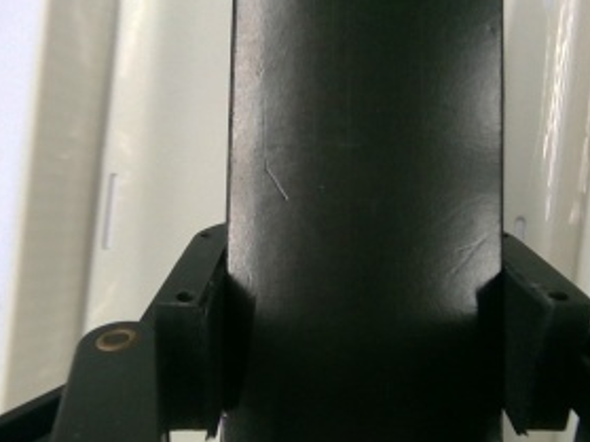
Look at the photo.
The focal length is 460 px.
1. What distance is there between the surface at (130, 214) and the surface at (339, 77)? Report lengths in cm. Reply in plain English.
About 15.5 cm apart.
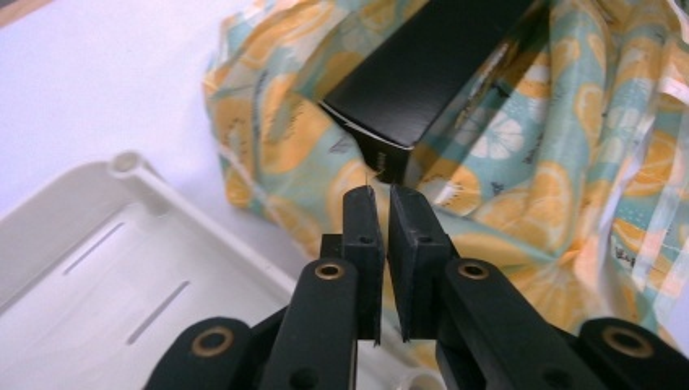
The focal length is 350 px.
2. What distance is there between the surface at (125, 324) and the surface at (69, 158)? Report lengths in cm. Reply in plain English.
About 12.0 cm apart.
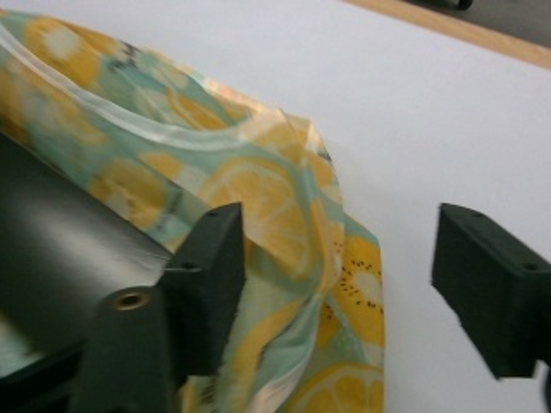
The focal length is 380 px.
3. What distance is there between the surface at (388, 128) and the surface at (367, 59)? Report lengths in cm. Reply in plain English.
About 8.2 cm apart.
